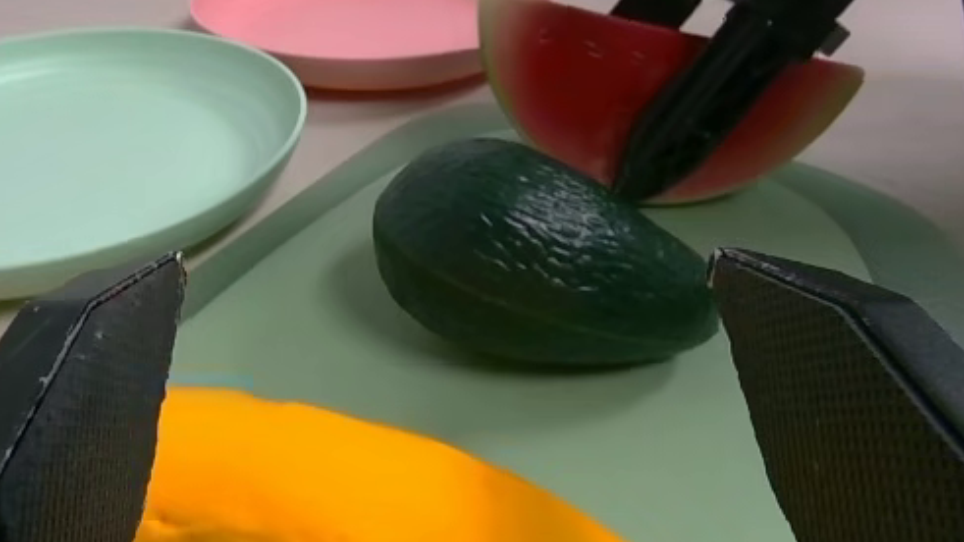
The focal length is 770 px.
If a cloth were dragged sideways across the view toward the left, which would be the final one it met, the watermelon or the curved yellow toy banana?
=> the curved yellow toy banana
With only rightward moves allowed in the camera's view, which of the watermelon or the curved yellow toy banana should be moved to close the gap between them?
=> the curved yellow toy banana
In image coordinates where y increases downward, which object has the smaller y value: the avocado or the curved yellow toy banana?
=> the avocado
